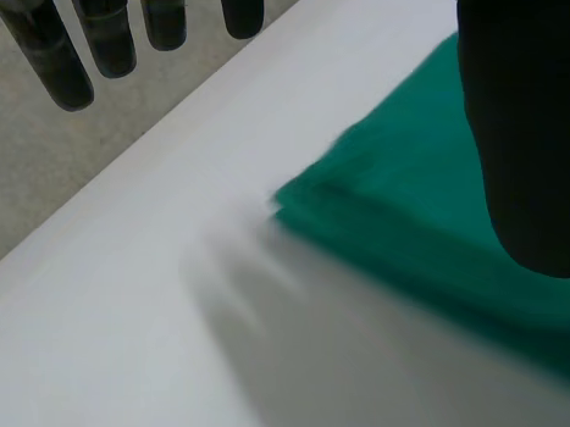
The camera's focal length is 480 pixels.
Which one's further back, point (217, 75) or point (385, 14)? Point (217, 75).
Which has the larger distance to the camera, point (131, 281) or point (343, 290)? Point (131, 281).
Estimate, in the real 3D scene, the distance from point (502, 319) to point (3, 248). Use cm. About 62.7cm.
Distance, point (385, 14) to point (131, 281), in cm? About 30.1cm.
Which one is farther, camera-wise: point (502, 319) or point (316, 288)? Point (316, 288).
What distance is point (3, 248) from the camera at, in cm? About 60.2cm.
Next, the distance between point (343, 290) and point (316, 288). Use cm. About 1.5cm.
